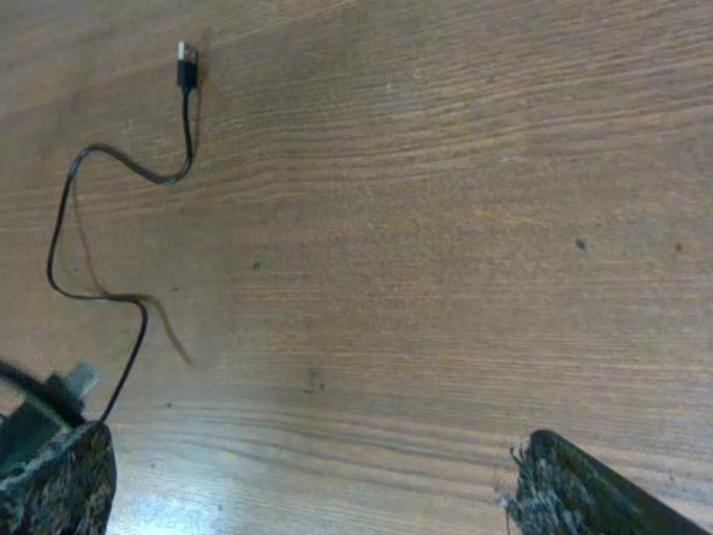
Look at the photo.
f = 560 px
Measured from the camera, the spot at (x=138, y=492) sits behind the spot at (x=294, y=16) by 5.7 cm.
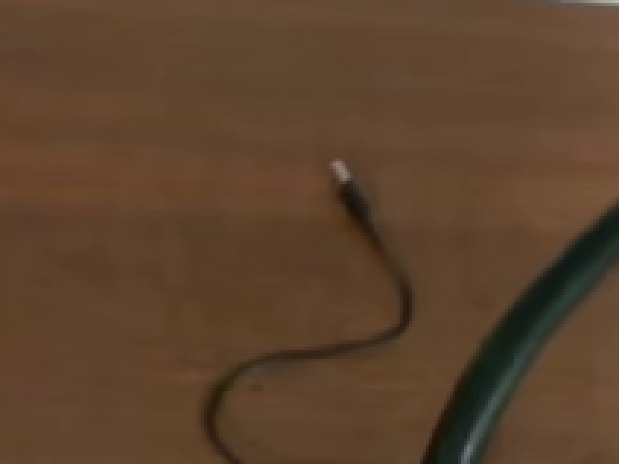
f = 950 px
Measured from the camera, the spot at (x=451, y=18) sits behind the spot at (x=200, y=377) by 8.7 cm.
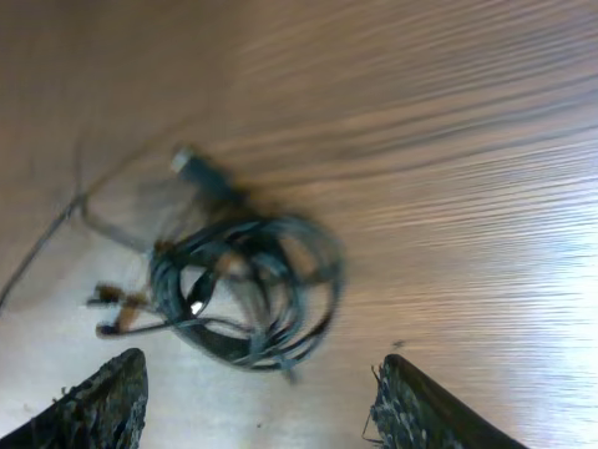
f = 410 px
Measured from the camera, the spot at (x=308, y=395) sits behind the spot at (x=187, y=61) by 8.7 cm.
